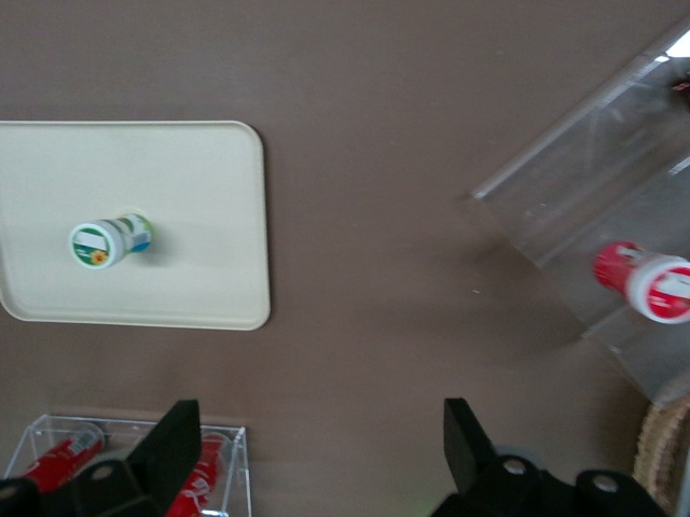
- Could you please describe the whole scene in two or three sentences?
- A pale rectangular tray on a brown surface holds a small white container with a green label. Below it, a clear bin holds red items, and on the right a red container with a white lid sits in another clear plastic holder. Two black gripper fingers reach in from the bottom edge, and part of a woven, rope-like object shows at the lower right.
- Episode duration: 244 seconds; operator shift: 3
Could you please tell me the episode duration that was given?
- The episode duration is 244 seconds.
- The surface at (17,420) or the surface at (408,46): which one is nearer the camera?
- The surface at (408,46) sits closer.
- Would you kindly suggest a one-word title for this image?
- Containers
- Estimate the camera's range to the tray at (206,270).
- 54.7 cm from the camera.
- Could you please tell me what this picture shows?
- A gripper's black fingers are seen above a brown surface holding a pale tray, clear plastic containers and several small bottles or tubes.
